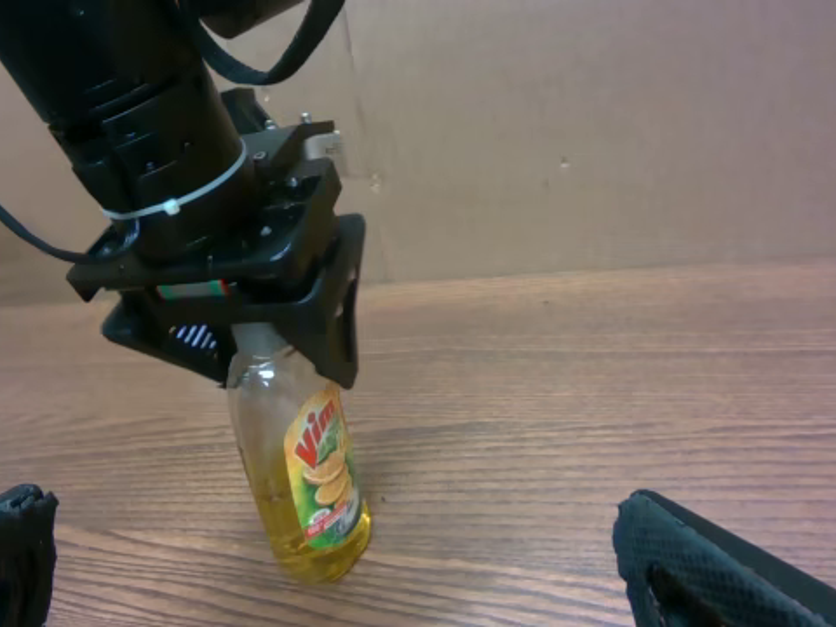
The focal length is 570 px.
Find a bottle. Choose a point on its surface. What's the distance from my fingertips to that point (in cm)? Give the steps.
Where the fingertips would meet: pixel (347, 518), depth ≈ 9.5 cm
Bottle: pixel (286, 406), depth ≈ 25.4 cm
Ahead = object depth − fingertip depth = 25.4 − 9.5 = 15.9 cm
Right of the fingertips ≈ -2.8 cm
Down from the fingertips ≈ 0.8 cm
Distance = √(ahead² + right² + down²) = √(15.9² + (-2.8)² + 0.8²) = 16.2 cm
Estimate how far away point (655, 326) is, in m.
0.47
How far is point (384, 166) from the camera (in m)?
0.59
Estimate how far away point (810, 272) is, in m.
0.50
